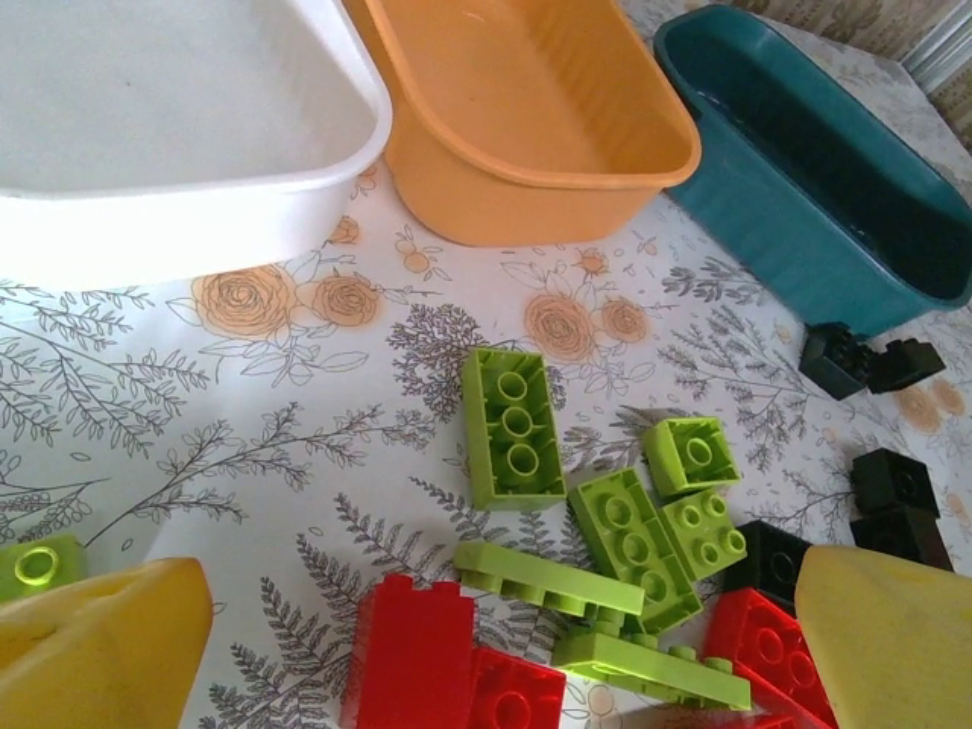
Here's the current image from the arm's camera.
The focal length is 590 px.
### Scanning sideways across the image, starting from which edge, right or left, would the dark teal plastic tray at pixel (872, 261) turn up later?
left

### Someone facing the camera is told to glance toward the smooth white tray at pixel (187, 137). With 12 o'clock straight ahead, should they glance nearer 3 o'clock or 9 o'clock?
3 o'clock

